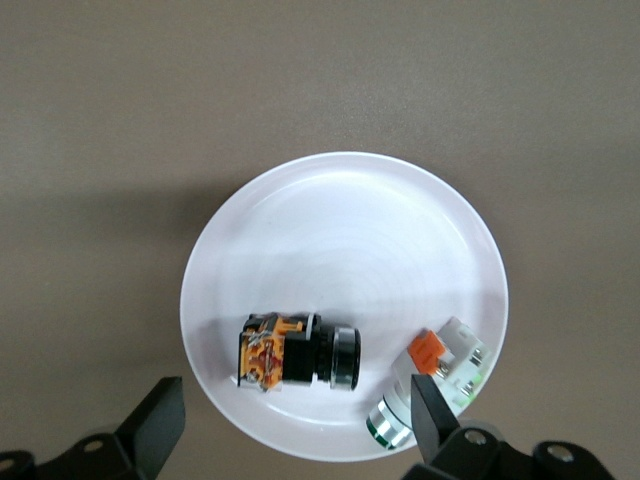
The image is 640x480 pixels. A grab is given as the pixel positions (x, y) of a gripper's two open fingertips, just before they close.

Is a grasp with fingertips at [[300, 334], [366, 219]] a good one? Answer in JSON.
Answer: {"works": false, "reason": "too_narrow"}

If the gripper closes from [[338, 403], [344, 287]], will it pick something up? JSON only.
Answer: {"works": true}

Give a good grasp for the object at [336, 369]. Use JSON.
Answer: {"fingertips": [[389, 335], [450, 405]]}

